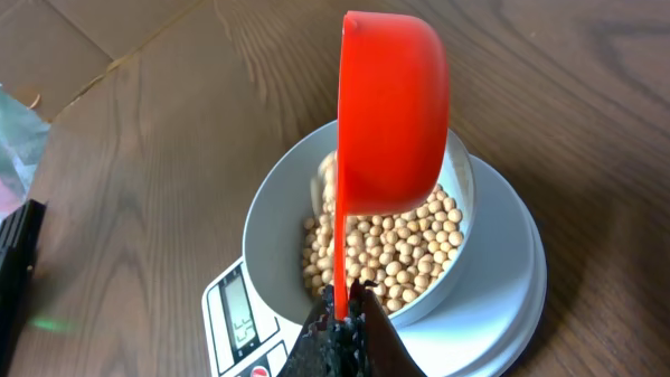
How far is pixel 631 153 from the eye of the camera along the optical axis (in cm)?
20.8

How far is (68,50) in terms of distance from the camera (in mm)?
756

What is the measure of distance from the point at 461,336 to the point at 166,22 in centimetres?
86.3

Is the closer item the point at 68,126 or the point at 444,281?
the point at 444,281

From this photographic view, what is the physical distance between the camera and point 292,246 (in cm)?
21.2

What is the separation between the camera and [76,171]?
0.584m

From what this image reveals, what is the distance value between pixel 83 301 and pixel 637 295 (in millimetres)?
463

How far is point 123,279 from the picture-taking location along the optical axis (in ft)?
1.203

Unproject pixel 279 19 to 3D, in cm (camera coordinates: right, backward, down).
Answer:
(-8.3, -54.1, -25.2)

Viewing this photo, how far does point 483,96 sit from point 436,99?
209 mm

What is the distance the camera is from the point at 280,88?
42.8cm

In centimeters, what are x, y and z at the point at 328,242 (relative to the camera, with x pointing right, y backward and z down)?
(-0.4, -20.7, 3.1)

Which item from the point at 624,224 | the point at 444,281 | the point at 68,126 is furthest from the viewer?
the point at 68,126

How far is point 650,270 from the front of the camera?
17.4 cm

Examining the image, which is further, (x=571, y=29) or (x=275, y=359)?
(x=571, y=29)

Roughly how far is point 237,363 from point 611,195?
0.245 metres

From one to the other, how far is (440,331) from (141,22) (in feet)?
2.838

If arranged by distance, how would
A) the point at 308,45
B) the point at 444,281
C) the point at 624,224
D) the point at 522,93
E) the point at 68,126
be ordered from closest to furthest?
the point at 444,281, the point at 624,224, the point at 522,93, the point at 308,45, the point at 68,126

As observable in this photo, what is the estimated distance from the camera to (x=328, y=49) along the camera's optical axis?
0.426m

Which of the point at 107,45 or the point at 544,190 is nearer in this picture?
the point at 544,190

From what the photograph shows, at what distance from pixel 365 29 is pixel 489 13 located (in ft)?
0.954

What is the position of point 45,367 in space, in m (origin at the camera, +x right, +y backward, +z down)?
(-0.281, -0.347, 0.173)

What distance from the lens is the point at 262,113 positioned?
16.40 inches
